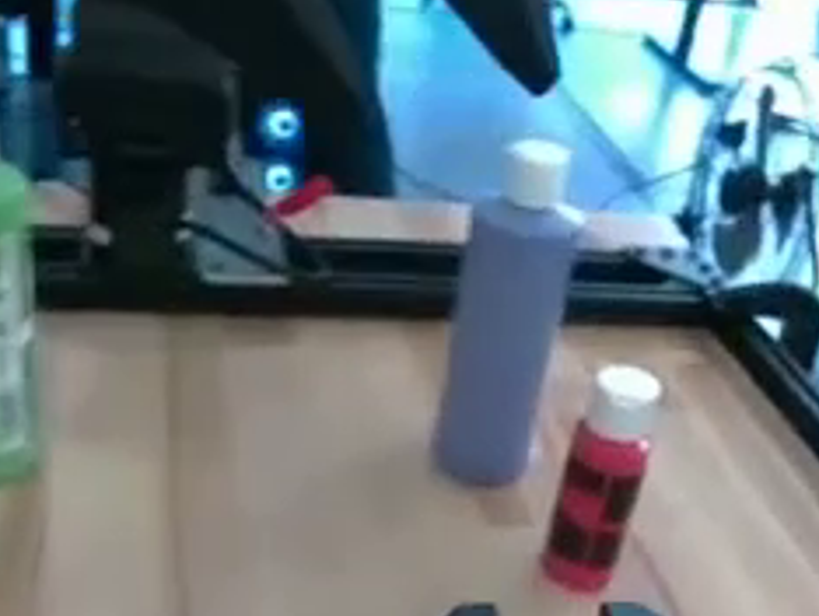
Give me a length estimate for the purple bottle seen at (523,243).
Somewhere around 16.7 centimetres.
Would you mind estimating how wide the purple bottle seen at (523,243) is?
Looks like 4.8 centimetres.
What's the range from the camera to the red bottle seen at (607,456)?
About 47.7 centimetres from the camera.
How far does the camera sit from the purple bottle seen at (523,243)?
That's 50.0 centimetres.
